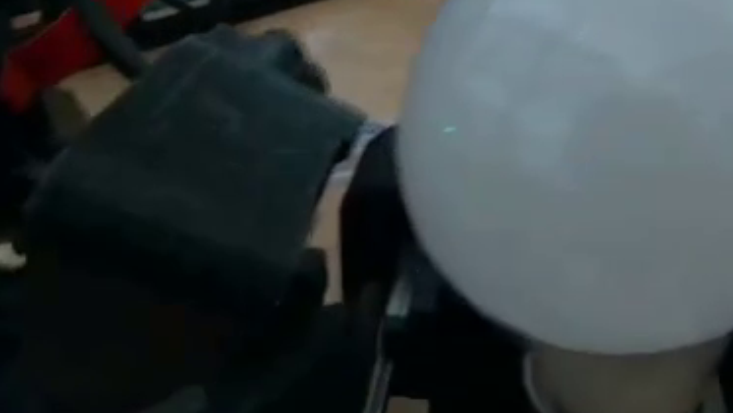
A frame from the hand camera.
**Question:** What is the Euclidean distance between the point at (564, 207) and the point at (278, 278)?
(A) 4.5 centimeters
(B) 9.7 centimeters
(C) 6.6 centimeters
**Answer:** A

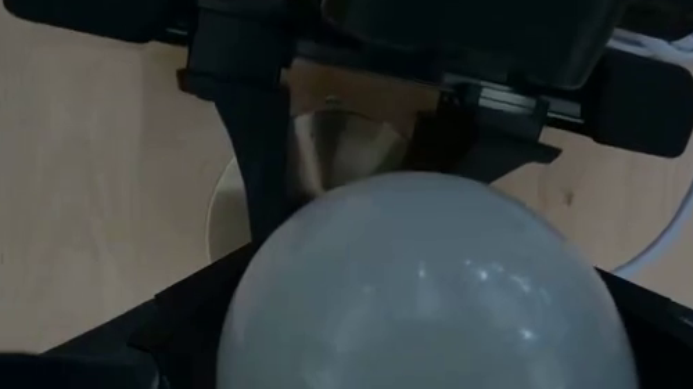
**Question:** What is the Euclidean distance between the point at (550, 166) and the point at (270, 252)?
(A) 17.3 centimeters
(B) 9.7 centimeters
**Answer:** A

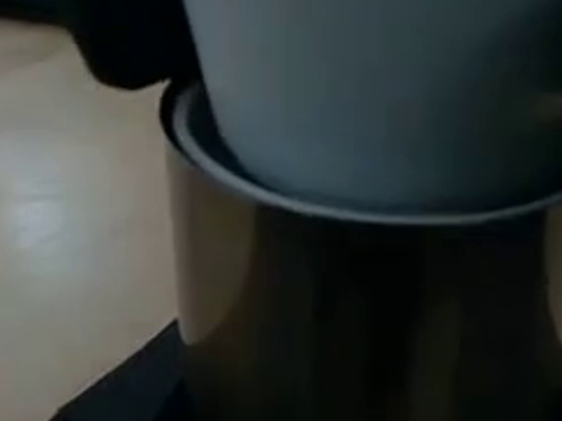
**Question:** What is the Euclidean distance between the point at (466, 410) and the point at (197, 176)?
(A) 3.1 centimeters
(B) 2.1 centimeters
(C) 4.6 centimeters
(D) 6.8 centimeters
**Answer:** A

